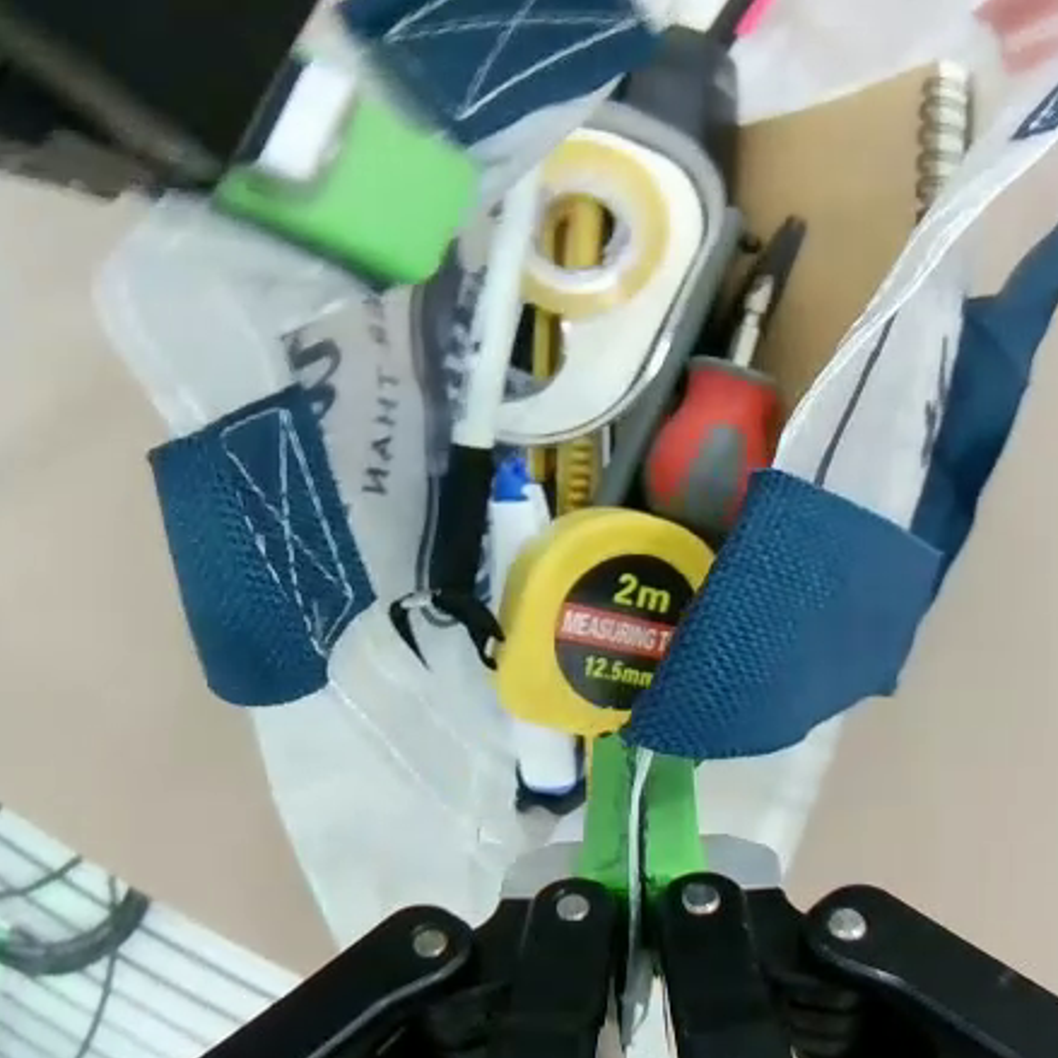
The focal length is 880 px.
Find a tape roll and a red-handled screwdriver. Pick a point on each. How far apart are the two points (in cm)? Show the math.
Tape roll: at (589, 165), depth ≈ 23.7 cm
Red-handled screwdriver: at (712, 442), depth ≈ 23.2 cm
Difference across the image ≈ 9.1 cm
Depth difference = 23.7 - 23.2 = 0.5 cm
Total distance = √(difference across the image² + depth difference²) = √(9.1² + 0.5²) = 9.1 cm
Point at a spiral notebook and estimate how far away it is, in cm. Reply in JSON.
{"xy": [861, 162], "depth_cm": 23.2}
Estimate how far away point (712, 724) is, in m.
0.135
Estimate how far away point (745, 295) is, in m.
0.257
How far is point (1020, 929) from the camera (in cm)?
33.4
